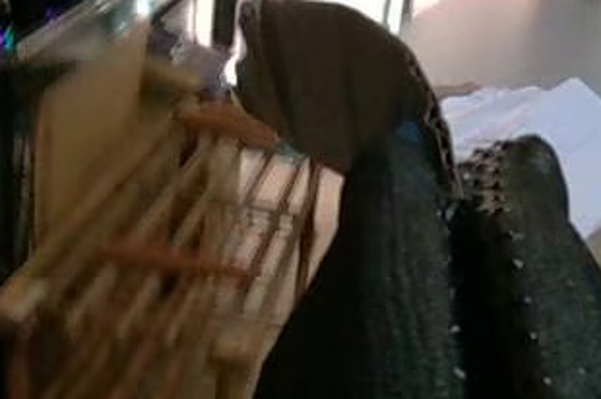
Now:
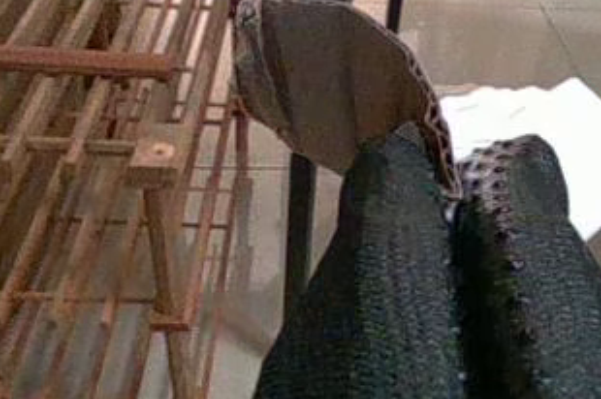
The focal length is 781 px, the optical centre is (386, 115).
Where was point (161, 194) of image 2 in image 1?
[231, 378]
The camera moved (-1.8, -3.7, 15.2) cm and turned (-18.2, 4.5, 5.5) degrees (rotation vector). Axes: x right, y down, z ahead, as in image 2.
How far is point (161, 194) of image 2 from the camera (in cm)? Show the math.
In image 1: (231, 378)
Lens distortion: small
Corrected for the turn = (231, 378) rotated by (18.2, -4.5, -5.5) degrees = (190, 139)
Disparity in y = 139 - 194 = -55 px
Pixels from centre = 139 - 115 = 24 px
Depth = (focal length × move down - pixels from centre × move ahead) / disparity = (781 × (-3.7) - 24 × 15.2) / (-55) = (-2889.7 - 364.8) / (-55) = -3254.5 / (-55) = 59.2 cm
